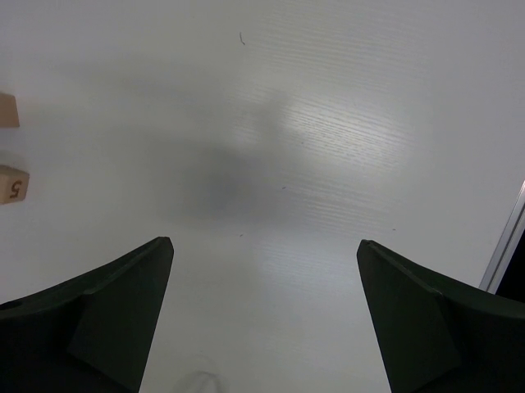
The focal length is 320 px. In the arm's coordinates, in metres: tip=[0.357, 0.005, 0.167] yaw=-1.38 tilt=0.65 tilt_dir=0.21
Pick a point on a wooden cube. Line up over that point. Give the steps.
Wooden cube: at (13, 179)
Going straight down, the gripper lands at: (267, 184)
Offset right in the picture ≈ -0.245 m
Offset up in the picture ≈ 0.009 m
Picture right, in the arm's axes = (cos(yaw), sin(yaw)) = (cos(-1.38), sin(-1.38)) = (0.190, -0.982)
Picture up, in the arm's axes = (-sin(yaw), cos(yaw)) = (0.982, 0.190)
Move = offset right × picture right + offset up × picture up = -0.245 × (0.190, -0.982) + 0.009 × (0.982, 0.190) = (-0.038, 0.242) m
Goal = tip + move = (0.357, 0.005) + (-0.038, 0.242) = (0.319, 0.247) m
Length of the move = √((-0.038)² + 0.242²) = 0.245 m
Lined up before the move (within 0.02 m)? 0.245 ≥ 0.02, so no
